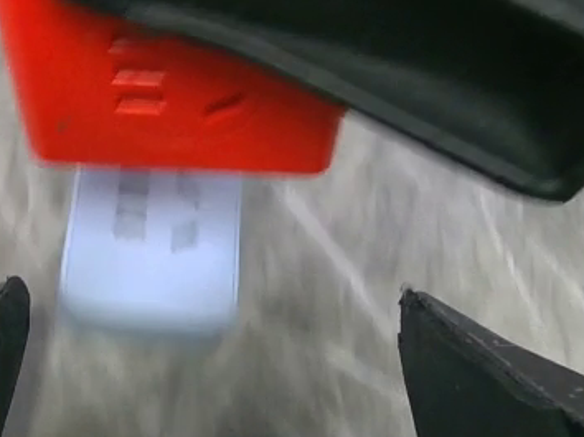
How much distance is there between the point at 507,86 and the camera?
0.304ft

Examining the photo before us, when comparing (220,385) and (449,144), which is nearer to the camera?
(449,144)

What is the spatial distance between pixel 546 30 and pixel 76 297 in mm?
111

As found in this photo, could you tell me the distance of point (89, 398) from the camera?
0.531ft

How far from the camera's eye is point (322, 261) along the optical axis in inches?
8.22

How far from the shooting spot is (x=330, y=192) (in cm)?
22.2

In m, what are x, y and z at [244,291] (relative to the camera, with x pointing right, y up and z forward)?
(-0.014, -0.022, 0.193)

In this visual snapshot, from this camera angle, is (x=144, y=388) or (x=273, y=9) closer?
(x=273, y=9)

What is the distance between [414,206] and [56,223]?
123mm

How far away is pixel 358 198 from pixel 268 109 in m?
0.122

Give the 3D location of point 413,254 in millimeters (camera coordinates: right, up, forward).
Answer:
(41, -12, 224)

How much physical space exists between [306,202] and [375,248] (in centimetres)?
2.8

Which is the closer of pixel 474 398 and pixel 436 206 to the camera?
pixel 474 398

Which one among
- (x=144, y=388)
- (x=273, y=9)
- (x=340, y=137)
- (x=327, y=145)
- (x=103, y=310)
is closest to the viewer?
(x=273, y=9)

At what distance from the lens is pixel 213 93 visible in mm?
104

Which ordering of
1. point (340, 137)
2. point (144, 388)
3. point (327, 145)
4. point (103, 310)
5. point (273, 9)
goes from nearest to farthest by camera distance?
1. point (273, 9)
2. point (327, 145)
3. point (103, 310)
4. point (144, 388)
5. point (340, 137)

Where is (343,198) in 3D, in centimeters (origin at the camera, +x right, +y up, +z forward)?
(1.7, 0.7, 22.3)

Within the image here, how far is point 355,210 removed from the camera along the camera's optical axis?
0.732 ft

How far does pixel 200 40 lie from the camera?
3.40 inches

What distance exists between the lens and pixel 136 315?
151mm

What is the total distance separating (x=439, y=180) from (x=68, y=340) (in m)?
0.145

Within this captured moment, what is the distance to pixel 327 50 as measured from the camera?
89 millimetres

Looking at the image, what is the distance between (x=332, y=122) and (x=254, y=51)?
1.07 inches
